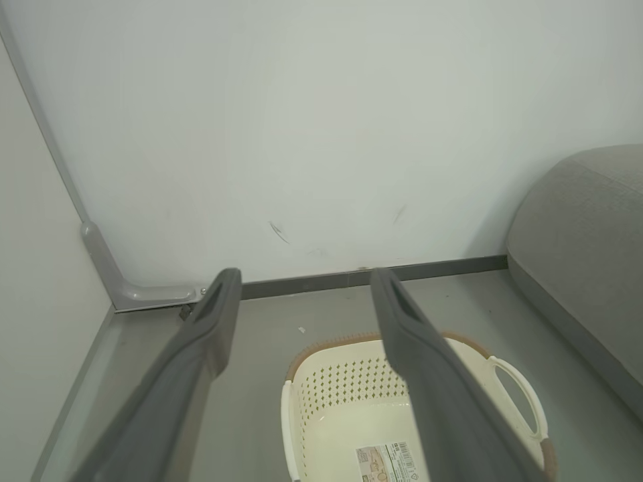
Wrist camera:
pixel [105, 336] distance from viewpoint (m): 0.58
pixel [90, 122] depth (from camera) (m): 0.46
farthest of pixel [247, 438] and pixel [309, 176]: pixel [309, 176]
pixel [626, 458] distance from viewpoint (m): 0.47
pixel [607, 242] depth (from camera) (m): 0.49
pixel [574, 344] distance from viewpoint (m): 0.59
est. distance pixel [574, 344] to pixel [90, 122] (m): 0.89
